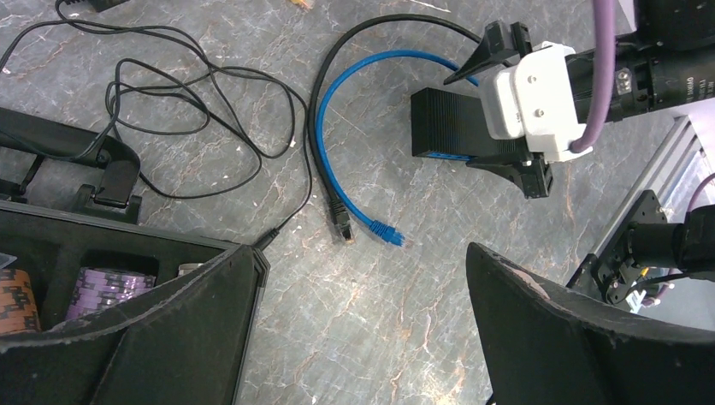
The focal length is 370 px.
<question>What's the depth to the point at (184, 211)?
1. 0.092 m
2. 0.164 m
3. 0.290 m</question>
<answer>3</answer>
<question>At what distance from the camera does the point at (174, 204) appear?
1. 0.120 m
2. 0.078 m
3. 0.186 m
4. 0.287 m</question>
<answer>4</answer>
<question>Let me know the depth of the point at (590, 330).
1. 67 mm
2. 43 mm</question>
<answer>1</answer>
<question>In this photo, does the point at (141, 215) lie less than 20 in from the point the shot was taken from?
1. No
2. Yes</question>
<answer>2</answer>
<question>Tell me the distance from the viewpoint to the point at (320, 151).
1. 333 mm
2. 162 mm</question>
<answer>1</answer>
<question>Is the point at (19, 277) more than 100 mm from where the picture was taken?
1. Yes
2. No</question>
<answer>1</answer>
